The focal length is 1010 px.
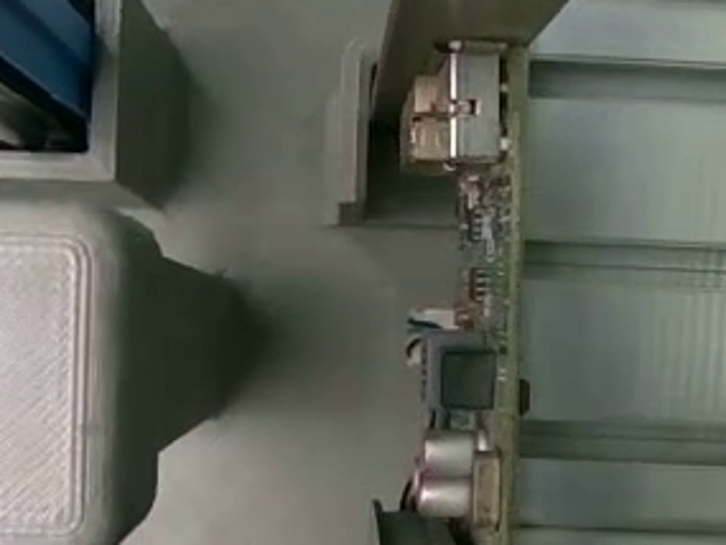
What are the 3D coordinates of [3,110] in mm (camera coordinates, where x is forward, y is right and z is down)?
(160, -57, -25)

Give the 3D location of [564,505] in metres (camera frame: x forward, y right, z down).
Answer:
(0.222, 0.045, 0.052)

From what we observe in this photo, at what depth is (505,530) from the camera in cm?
12.6

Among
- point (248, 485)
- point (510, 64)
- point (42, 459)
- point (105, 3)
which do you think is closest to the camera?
point (42, 459)

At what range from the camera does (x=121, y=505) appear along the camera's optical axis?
7.9 cm

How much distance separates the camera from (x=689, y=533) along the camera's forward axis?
22.1 cm

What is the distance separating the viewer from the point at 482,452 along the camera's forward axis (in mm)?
136

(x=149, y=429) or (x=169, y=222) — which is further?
(x=169, y=222)

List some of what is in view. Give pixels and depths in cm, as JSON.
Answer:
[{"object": "gpu", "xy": [475, 365], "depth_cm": 13.5}]

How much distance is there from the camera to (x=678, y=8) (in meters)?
0.225

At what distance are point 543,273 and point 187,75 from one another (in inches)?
3.50

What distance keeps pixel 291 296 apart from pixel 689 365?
89 millimetres

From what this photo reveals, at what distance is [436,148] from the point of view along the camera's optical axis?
13.4 cm

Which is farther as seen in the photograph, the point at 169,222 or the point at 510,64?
the point at 169,222

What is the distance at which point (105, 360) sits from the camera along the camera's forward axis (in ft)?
0.254

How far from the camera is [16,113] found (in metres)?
0.162

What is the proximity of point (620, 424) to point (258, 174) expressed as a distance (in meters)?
0.097

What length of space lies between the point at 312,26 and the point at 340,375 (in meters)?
0.075
